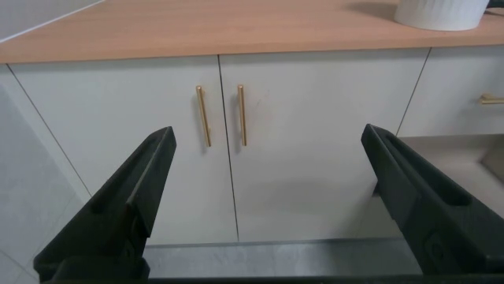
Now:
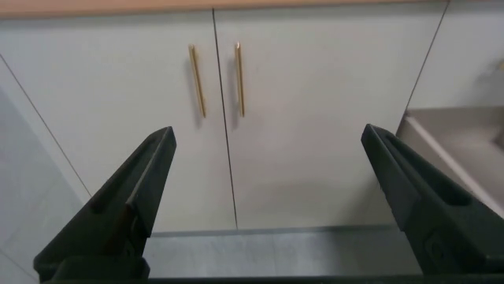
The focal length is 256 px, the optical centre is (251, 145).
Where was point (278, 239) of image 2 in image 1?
[277, 250]
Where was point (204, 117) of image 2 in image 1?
[209, 145]
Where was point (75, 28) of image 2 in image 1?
[94, 71]
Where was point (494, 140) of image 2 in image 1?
[478, 161]
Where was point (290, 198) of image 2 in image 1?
[288, 214]
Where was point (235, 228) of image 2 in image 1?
[237, 240]
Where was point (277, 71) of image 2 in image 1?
[276, 105]
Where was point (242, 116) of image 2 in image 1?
[244, 145]
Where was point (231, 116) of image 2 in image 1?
[233, 143]
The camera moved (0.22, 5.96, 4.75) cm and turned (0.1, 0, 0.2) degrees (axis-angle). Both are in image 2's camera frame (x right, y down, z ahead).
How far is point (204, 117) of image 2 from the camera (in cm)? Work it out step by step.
Same point in image 1: (209, 145)
Lens distortion: small
Without the rotation = (209, 145) rotated by (-0.1, 0, -0.2) degrees = (209, 146)
Disparity in y = 146 − 117 = 29 px
Pixels from centre = 146 − 145 = 1 px
Depth = (focal length × move down − pixels from centre × move ahead) / disparity = (256 × 5.96 − 1 × 4.75) / 29 = (1525.76 − 4.75) / 29 = 1521.01 / 29 = 52.4 cm
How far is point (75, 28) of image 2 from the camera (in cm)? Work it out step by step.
Same point in image 1: (94, 71)
Lens distortion: small
Without the rotation = (94, 71) rotated by (-0.1, 0, -0.2) degrees = (94, 72)
Disparity in y = 72 − 28 = 44 px
Pixels from centre = 72 − 145 = -73 px
Depth = (focal length × move down − pixels from centre × move ahead) / disparity = (256 × 5.96 − (-73) × 4.75) / 44 = (1525.76 − (-346.75)) / 44 = 1872.51 / 44 = 42.6 cm
